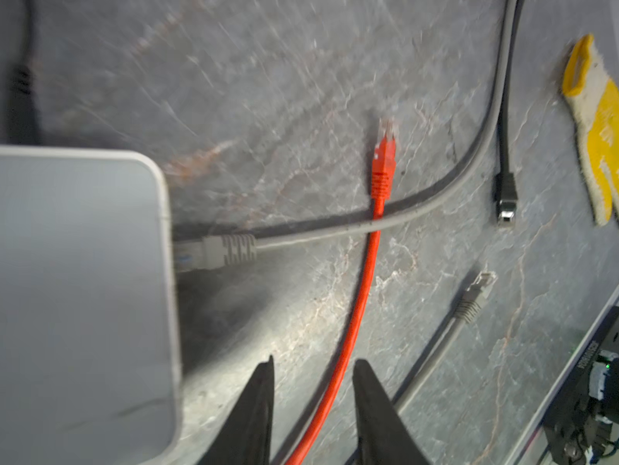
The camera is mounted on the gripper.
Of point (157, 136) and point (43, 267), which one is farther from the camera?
point (157, 136)
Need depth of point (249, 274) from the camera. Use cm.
12.9 centimetres
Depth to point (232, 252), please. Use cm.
11.2 centimetres
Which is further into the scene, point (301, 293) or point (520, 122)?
point (520, 122)
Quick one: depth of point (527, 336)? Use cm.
24.0 centimetres
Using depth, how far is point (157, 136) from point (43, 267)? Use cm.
6.0 centimetres
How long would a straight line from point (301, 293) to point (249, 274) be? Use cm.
3.0 centimetres
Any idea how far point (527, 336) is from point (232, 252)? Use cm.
27.6 centimetres
